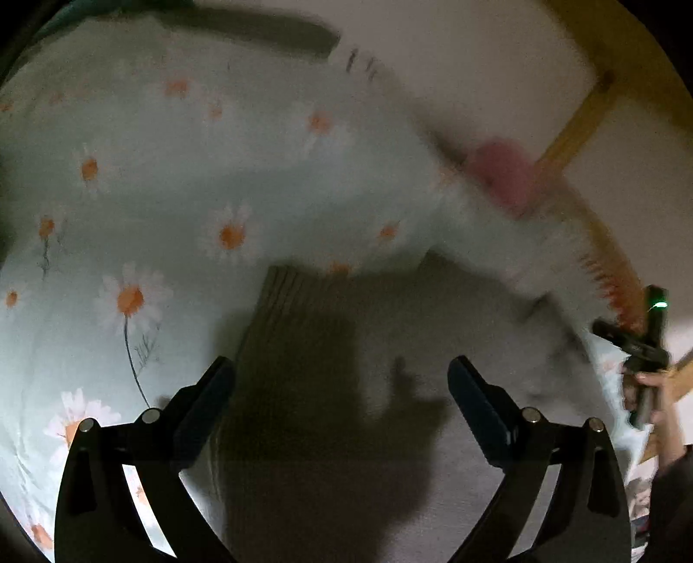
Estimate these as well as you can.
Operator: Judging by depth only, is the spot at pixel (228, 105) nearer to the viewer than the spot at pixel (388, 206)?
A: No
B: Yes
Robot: B
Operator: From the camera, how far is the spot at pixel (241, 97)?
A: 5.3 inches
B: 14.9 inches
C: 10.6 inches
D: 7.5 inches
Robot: D
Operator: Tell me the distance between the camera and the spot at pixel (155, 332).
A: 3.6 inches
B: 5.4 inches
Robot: B
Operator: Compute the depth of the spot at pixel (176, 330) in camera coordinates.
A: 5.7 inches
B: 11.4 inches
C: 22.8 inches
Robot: A
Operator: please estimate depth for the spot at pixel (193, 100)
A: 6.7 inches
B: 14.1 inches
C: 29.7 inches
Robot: A
